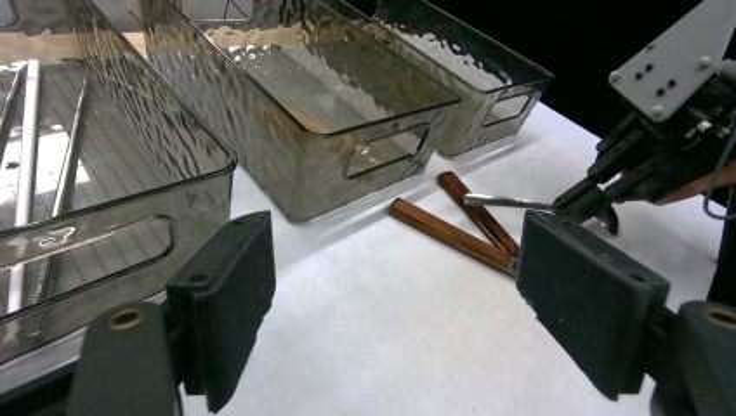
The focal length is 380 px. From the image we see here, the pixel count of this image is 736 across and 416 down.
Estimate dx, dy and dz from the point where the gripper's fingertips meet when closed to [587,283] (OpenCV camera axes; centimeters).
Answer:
(3.5, 0.9, -3.6)

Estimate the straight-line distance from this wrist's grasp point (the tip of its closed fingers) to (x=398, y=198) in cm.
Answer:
18.5

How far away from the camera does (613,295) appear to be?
0.07m

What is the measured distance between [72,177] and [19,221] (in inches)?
1.68

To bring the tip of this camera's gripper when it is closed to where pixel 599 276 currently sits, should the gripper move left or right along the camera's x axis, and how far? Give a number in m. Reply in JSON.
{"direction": "right", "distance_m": 0.035}

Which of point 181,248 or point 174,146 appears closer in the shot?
point 181,248

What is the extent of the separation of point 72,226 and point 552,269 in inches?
6.27

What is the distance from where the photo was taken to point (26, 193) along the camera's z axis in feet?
0.71

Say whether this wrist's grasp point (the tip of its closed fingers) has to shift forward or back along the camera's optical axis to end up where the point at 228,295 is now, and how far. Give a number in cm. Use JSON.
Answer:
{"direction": "back", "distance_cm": 4.2}

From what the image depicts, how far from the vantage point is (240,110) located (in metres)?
0.26

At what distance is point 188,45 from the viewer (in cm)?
28.6

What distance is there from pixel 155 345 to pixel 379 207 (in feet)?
0.81

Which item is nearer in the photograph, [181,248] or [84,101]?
[181,248]

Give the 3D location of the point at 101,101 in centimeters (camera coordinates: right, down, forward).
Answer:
(-21.0, -8.5, 29.6)

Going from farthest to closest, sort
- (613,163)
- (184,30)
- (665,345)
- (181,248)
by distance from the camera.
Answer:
(613,163) > (184,30) > (181,248) > (665,345)

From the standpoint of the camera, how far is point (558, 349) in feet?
0.81

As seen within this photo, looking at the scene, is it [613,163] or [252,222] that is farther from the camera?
[613,163]

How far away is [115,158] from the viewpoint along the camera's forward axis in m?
0.26

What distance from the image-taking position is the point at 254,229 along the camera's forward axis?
3.45 inches

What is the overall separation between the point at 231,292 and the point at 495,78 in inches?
18.51

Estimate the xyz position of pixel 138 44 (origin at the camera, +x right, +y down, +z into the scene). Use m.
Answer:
(-0.234, -0.168, 0.383)

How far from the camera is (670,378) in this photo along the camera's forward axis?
6.3cm

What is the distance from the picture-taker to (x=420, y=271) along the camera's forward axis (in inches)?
10.33

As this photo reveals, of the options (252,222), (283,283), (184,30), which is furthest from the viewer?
(184,30)

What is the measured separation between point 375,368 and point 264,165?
0.15 m

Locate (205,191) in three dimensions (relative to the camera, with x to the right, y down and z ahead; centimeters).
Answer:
(-7.3, -0.7, 17.1)

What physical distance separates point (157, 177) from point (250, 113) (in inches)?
3.11
